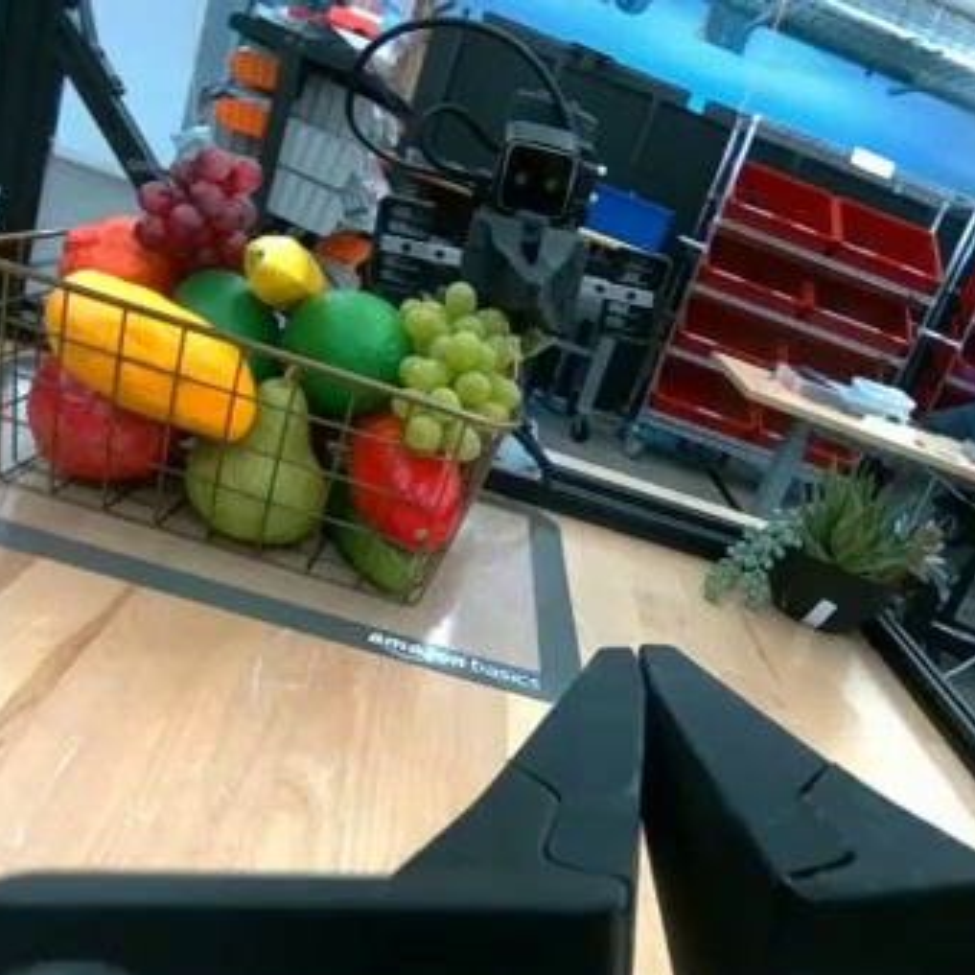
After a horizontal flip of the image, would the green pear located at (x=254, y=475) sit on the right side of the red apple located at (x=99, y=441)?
no
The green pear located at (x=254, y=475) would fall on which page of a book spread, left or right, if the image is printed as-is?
left
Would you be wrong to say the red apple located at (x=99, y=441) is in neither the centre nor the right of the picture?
no
